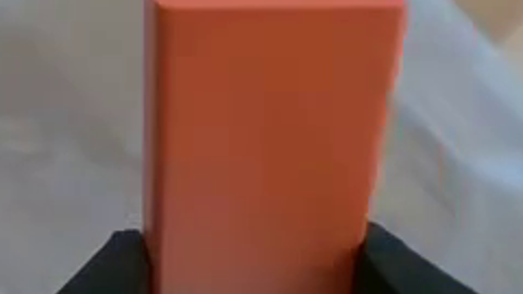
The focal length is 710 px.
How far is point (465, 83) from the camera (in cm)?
19.5
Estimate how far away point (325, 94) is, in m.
0.087
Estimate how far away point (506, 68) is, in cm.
19.5
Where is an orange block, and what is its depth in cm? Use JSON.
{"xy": [273, 44], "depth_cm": 8.3}
